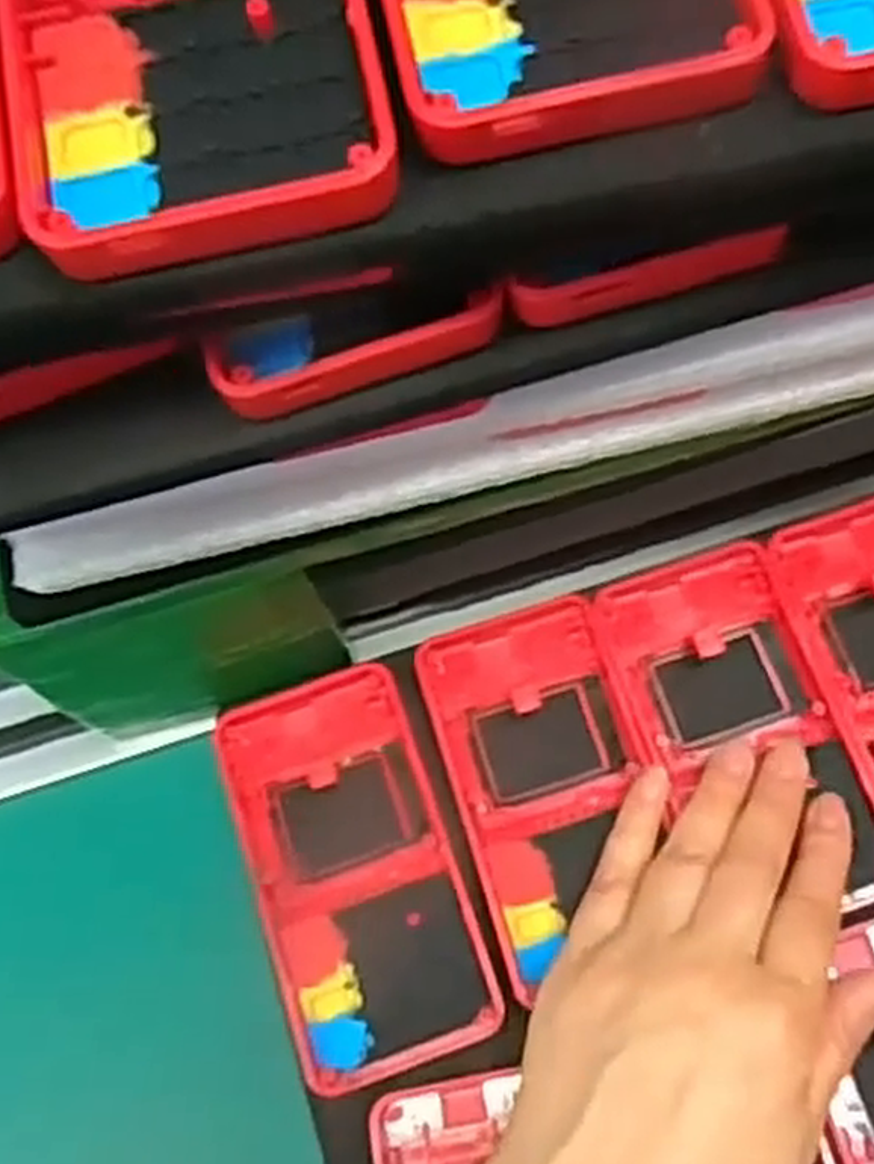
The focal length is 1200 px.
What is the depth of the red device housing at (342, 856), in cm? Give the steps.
Edge pixels: (282, 692), (413, 1071)
Actual span ≈ 12.6 cm
Span in pixels = √((413 − 282)² + (1071 − 692)²) = 401 px
Distance from the camera = focal length × actual span / span in pixels = 1200 × 12.6 / 401 = 37.7 cm
